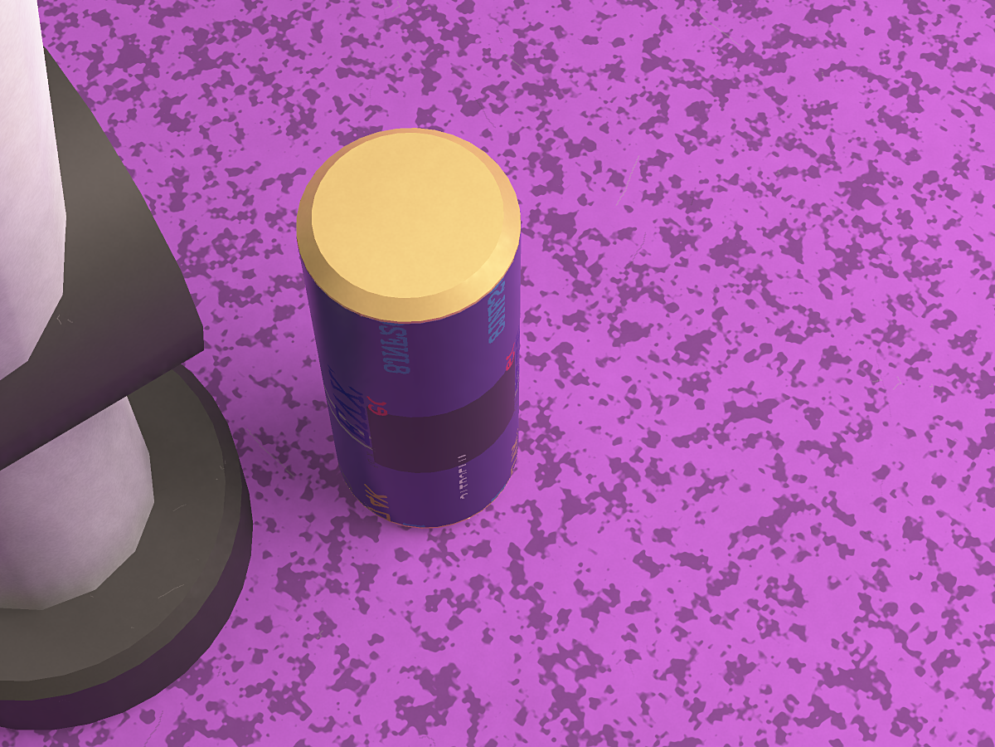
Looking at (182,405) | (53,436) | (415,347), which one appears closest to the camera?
(53,436)

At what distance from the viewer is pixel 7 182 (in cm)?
30.8

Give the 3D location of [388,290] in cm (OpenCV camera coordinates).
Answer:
(-2.5, -1.9, 45.9)

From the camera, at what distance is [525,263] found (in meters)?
0.616

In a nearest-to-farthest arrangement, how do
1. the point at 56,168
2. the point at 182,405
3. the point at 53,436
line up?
the point at 56,168
the point at 53,436
the point at 182,405

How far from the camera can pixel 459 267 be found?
18.16 inches

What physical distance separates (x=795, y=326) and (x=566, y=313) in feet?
0.227

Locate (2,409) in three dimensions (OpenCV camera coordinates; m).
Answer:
(-0.103, 0.008, 0.417)

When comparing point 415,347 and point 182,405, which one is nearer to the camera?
point 415,347

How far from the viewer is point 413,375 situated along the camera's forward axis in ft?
1.589

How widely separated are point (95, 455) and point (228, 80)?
199 millimetres

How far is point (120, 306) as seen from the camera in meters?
0.417

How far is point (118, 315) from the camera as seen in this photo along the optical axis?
41.8cm

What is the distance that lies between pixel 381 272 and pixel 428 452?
0.258 feet

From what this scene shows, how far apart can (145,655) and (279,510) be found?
70 mm

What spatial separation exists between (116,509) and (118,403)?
0.100 ft

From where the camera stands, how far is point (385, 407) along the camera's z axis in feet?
1.648

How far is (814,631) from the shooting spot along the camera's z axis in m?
0.562

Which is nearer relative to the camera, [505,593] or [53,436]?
[53,436]

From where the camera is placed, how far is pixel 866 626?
563mm

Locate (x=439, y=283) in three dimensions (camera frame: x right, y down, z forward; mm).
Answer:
(-13, -21, 459)

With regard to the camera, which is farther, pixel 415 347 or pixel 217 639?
pixel 217 639

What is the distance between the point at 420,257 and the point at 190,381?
123 mm
